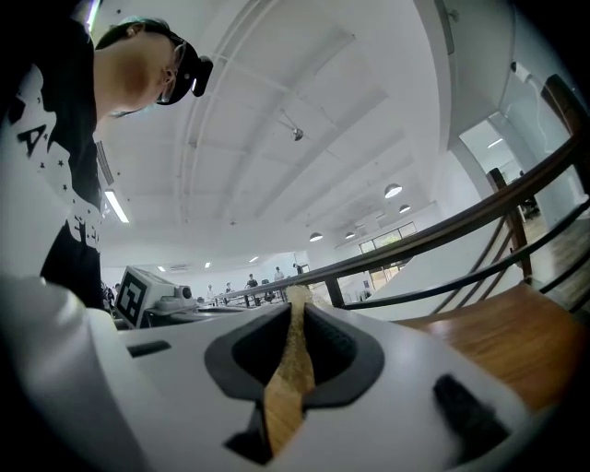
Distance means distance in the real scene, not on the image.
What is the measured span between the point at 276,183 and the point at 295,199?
103.6 cm

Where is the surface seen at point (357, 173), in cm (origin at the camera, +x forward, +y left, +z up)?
(399.7, -185.6, 195.9)

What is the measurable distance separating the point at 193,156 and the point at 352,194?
500.5cm

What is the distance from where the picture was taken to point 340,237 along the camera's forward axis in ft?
21.283

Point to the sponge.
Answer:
[295,303]

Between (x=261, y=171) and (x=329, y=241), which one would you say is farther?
(x=329, y=241)

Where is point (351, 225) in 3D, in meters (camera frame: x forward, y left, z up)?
(6.461, -2.568, 0.492)

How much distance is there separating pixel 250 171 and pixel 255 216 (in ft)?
7.094

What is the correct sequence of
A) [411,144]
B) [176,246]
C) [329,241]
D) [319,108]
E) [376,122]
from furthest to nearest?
[329,241], [176,246], [411,144], [376,122], [319,108]

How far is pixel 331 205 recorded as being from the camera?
5429 mm

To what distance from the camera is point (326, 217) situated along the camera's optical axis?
19.670 feet

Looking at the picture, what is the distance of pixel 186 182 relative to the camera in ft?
8.220

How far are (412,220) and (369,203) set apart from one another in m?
2.030

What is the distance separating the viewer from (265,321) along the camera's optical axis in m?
0.077

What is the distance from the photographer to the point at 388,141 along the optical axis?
9.852ft

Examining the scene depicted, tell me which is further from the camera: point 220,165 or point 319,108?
point 220,165

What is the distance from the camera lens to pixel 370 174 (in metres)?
4.094

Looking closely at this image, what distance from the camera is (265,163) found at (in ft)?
10.251
